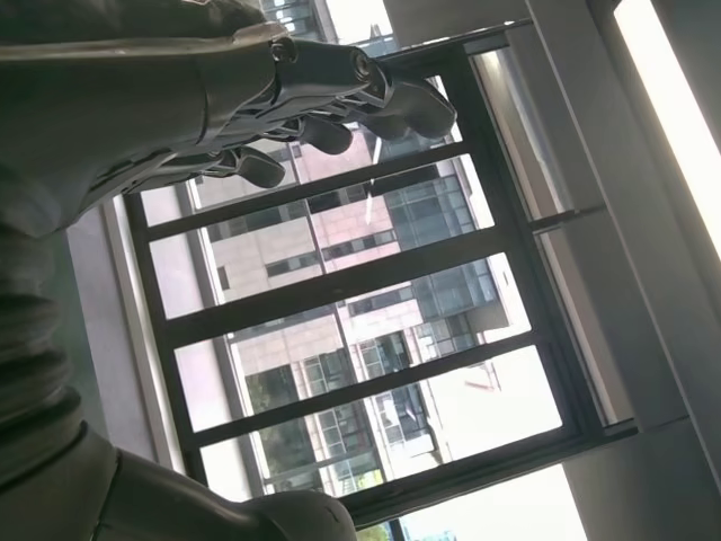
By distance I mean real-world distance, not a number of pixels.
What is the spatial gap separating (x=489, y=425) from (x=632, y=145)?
1266 mm

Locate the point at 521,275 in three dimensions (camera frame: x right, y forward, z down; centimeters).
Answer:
(68.1, 207.5, 2.2)

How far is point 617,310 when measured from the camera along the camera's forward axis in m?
2.032

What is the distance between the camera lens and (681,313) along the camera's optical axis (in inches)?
75.06

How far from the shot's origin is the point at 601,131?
6.165ft

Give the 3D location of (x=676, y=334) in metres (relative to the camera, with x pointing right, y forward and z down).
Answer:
(1.238, 1.901, 0.250)

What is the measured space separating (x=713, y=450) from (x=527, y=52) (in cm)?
172.1

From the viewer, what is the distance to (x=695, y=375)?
1886 millimetres

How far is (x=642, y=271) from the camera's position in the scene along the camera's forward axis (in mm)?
1912

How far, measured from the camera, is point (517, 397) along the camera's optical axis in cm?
208.5

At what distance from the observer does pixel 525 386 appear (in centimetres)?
208.8

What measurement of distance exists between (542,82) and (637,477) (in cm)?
165.9

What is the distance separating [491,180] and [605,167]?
432mm

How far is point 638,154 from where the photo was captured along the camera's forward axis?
6.228ft

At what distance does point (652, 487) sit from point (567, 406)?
461 mm

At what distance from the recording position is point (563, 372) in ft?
6.745

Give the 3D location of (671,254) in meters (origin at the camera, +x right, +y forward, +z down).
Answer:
(1.227, 1.915, -0.064)

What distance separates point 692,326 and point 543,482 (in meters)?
0.893
